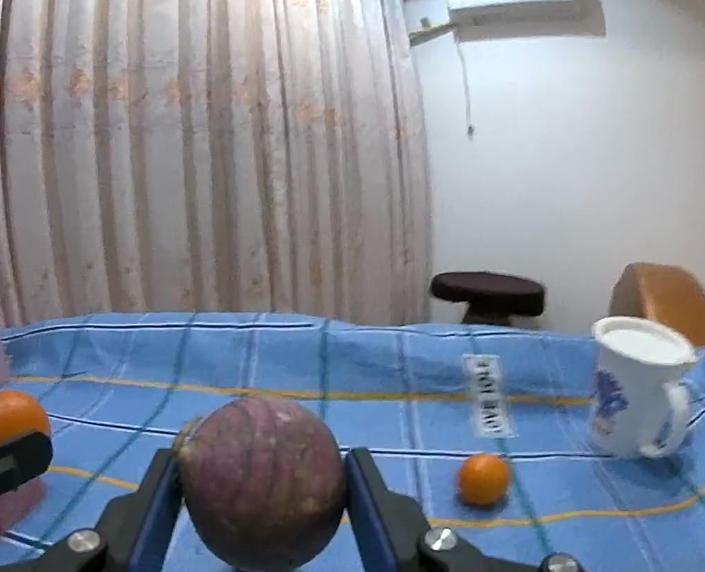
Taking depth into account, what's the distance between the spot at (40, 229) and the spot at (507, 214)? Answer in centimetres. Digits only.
236
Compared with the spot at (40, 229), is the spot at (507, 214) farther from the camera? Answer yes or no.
Yes.
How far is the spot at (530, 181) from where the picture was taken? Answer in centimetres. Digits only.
234
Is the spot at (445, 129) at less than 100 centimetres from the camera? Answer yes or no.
No.
